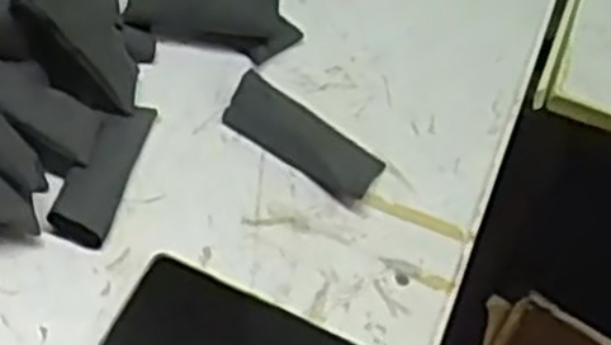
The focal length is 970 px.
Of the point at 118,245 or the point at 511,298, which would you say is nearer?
the point at 118,245

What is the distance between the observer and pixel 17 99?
0.553m

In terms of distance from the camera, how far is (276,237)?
1.908ft

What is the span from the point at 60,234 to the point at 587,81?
0.363 meters

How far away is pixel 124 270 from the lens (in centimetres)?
55.3

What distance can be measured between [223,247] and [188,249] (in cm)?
2.1

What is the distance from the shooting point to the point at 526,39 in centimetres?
69.2

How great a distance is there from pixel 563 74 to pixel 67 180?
1.130 feet

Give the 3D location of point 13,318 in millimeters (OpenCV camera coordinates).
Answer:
(-162, 82, 528)

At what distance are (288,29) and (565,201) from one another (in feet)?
0.885

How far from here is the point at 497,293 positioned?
0.902 meters

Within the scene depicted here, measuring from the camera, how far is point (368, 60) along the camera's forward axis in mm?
668

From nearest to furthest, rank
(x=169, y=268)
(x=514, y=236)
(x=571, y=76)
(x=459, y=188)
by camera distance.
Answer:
(x=169, y=268) → (x=459, y=188) → (x=571, y=76) → (x=514, y=236)

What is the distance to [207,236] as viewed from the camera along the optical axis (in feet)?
1.884

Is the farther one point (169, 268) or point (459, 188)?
point (459, 188)

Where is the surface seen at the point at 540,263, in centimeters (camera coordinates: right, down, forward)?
(19.4, 7.4, 84.8)

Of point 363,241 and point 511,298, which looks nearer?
point 363,241

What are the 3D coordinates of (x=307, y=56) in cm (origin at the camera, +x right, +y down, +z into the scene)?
(0.1, -7.9, 66.2)

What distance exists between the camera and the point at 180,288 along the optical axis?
0.547 metres

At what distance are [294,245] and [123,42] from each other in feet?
0.577

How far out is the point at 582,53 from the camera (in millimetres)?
685

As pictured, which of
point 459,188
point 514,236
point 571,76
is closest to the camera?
point 459,188

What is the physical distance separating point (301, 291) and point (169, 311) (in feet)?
0.252
